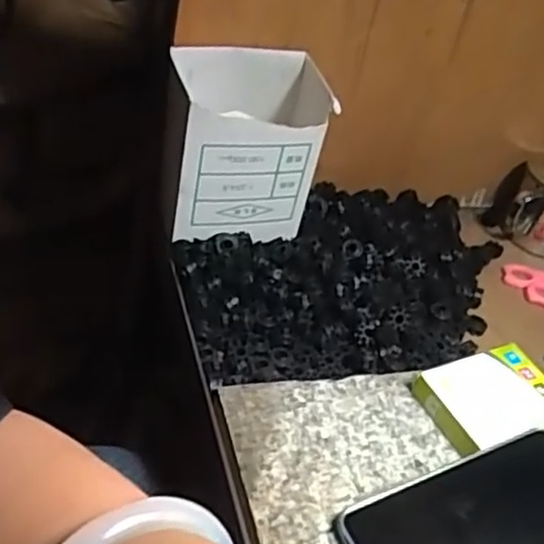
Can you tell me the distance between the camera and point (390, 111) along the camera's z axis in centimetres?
65.4

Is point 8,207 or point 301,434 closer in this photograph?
point 301,434

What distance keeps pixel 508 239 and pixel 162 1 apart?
537mm

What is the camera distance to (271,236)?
0.618 meters

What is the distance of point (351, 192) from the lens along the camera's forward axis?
0.719 m

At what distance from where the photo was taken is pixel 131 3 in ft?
3.109

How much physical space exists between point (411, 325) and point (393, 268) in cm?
7.1

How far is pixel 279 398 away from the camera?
0.487 metres

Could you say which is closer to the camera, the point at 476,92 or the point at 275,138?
the point at 275,138

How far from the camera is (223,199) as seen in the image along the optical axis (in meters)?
0.572

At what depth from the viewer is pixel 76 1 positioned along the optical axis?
0.923 m

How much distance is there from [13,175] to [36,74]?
0.489ft

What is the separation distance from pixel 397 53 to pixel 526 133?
194mm

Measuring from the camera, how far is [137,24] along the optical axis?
0.942 meters

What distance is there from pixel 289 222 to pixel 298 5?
0.182 meters

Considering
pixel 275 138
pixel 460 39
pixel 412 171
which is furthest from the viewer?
pixel 412 171

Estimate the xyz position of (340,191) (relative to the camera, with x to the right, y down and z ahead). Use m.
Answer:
(0.069, -0.082, 0.708)

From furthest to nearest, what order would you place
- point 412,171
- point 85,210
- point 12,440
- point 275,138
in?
point 85,210, point 412,171, point 275,138, point 12,440

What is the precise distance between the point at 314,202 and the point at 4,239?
560mm

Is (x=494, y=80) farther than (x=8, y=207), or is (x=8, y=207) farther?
(x=8, y=207)

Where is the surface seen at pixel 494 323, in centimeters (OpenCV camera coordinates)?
(20.0, 4.6, 63.3)

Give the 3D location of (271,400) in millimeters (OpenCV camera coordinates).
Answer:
(0, 87, 483)

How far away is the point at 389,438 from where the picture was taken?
1.574 ft
